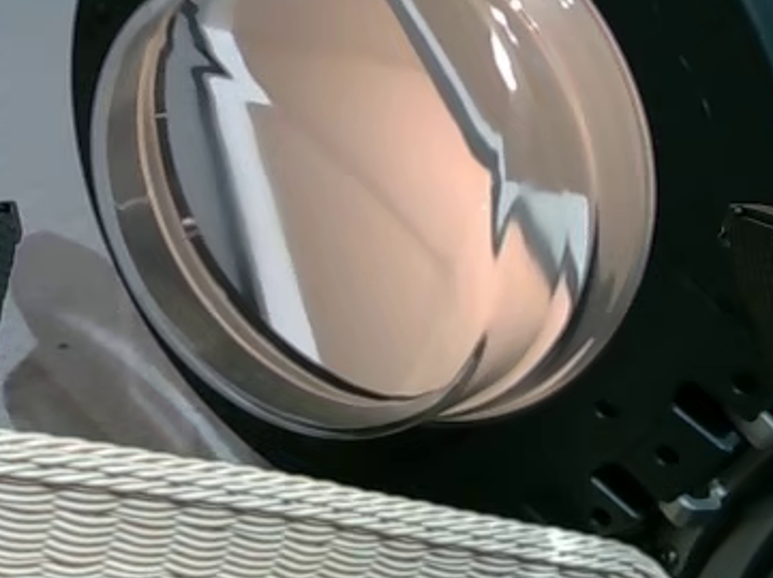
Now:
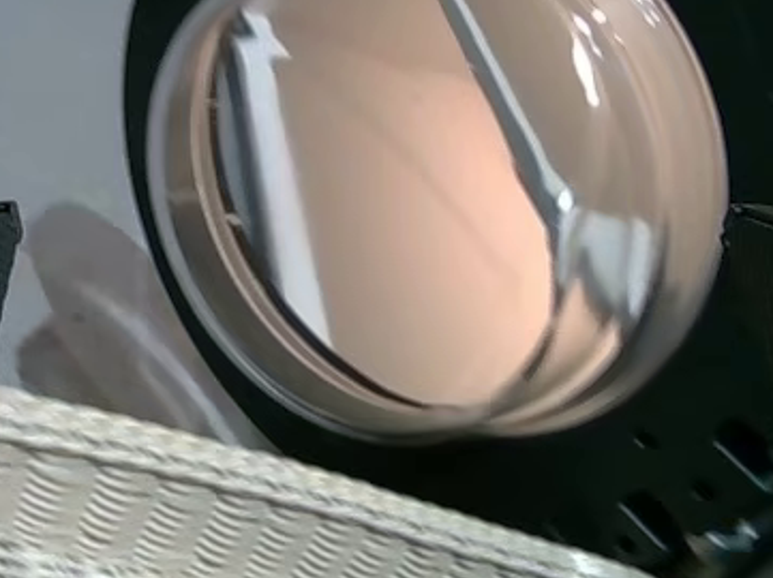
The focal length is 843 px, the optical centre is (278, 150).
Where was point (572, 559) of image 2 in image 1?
[550, 538]
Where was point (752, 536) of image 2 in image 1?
[721, 495]
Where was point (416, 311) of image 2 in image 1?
[369, 307]
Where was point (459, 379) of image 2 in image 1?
[415, 368]
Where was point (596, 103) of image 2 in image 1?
[514, 88]
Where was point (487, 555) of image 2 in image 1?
[462, 542]
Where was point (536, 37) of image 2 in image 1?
[455, 26]
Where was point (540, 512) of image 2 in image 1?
[517, 494]
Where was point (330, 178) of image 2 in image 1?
[273, 184]
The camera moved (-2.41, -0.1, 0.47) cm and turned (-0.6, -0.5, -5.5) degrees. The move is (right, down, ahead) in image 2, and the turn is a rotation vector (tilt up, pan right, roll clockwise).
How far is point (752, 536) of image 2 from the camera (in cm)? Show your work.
Same point in image 1: (721, 495)
Lens distortion: too large to triangulate
Estimated depth ≈ 36.8 cm
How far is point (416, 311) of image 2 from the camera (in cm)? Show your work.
Same point in image 1: (369, 307)
Lens distortion: small
With the camera's turn undone = (369, 307) rotated by (0.6, 0.5, 5.5) degrees = (361, 306)
Disparity in x = 361 - 416 = -55 px
Pixels from centre = 361 - 278 = 83 px
Depth = (focal length × move right - pixels from centre × move ahead) / disparity = (843 × (-2.41) - 83 × 0.47) / (-55) = (-2031.63 - 39.01) / (-55) = -2070.64 / (-55) = 37.6 cm
